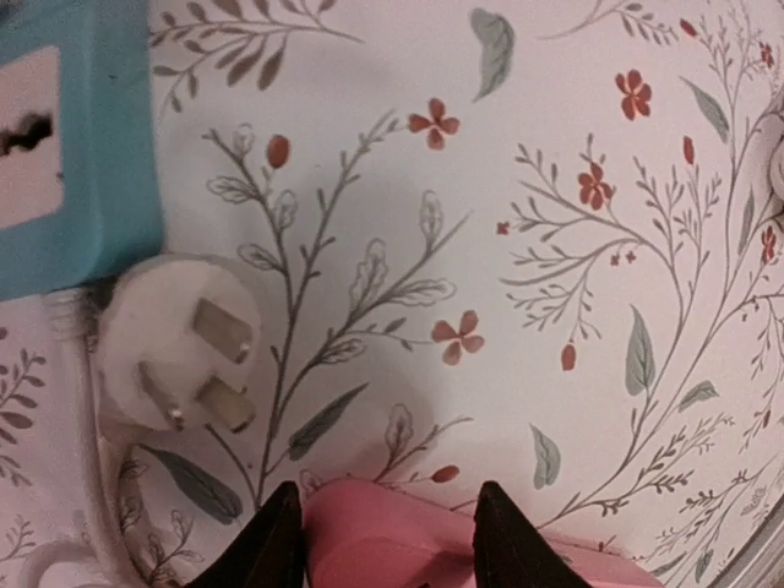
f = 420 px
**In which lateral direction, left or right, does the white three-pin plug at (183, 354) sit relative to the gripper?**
left

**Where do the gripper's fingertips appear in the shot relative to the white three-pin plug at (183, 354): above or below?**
below

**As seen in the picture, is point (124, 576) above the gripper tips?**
no

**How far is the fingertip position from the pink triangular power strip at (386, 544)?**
1.6 cm

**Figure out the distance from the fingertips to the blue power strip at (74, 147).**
10.3 cm

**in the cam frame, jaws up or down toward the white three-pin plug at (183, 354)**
up

